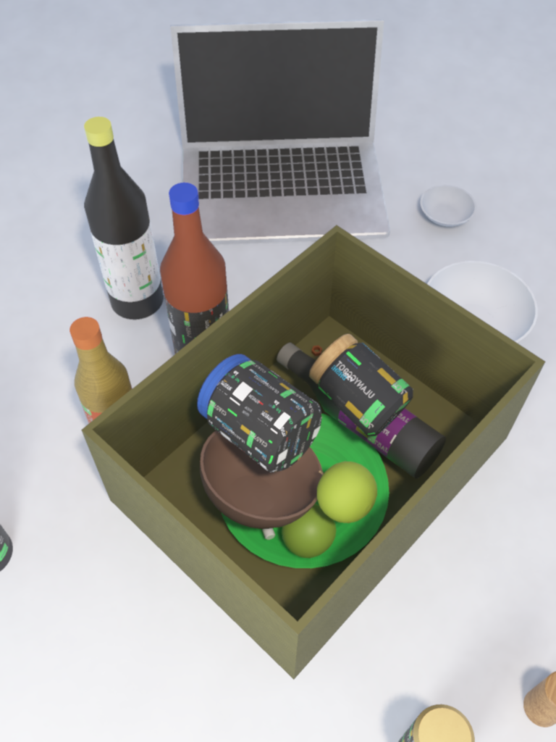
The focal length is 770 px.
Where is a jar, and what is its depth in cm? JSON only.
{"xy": [360, 385], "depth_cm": 83.9}
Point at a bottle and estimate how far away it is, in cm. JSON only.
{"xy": [191, 272], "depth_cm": 86.0}
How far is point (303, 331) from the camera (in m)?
1.053
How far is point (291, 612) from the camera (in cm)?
85.4
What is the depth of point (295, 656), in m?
0.740
